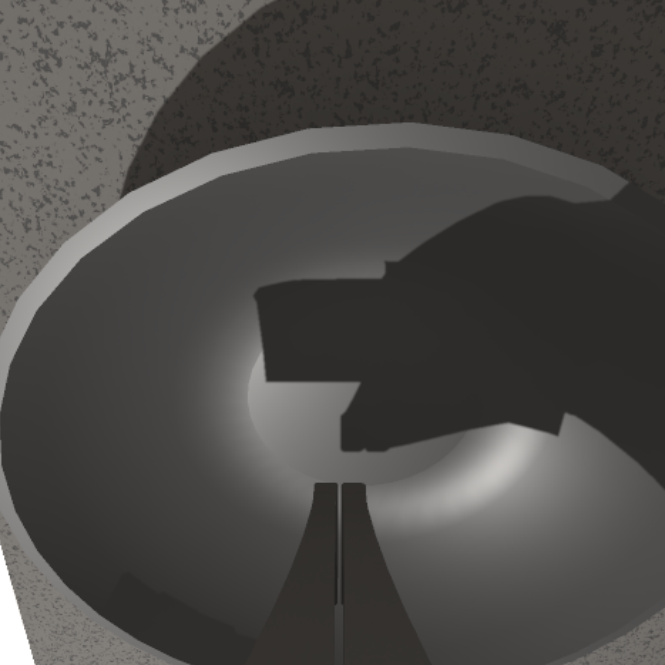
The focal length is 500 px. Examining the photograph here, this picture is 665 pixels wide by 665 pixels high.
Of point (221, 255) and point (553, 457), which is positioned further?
point (553, 457)

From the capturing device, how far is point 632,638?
19.6 cm

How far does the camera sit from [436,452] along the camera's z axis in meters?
0.143

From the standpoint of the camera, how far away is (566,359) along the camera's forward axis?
11.8 cm

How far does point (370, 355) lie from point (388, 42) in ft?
0.223

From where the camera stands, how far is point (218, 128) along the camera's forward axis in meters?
0.104

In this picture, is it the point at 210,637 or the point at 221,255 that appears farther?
the point at 210,637

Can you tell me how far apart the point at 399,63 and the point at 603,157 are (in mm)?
47

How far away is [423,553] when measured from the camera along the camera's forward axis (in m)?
0.150

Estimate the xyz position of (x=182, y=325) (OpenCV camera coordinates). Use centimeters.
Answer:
(-3.4, -0.2, 11.4)

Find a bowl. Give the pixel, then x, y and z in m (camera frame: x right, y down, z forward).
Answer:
(382, 363), at (0.013, 0.008, 0.128)

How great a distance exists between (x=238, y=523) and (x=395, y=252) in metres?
0.091

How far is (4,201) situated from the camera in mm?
112

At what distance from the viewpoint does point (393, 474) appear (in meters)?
0.147

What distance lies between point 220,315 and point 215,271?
16mm

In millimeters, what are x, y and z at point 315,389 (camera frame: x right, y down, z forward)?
(-5, 15, 132)

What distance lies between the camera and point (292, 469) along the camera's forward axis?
147mm
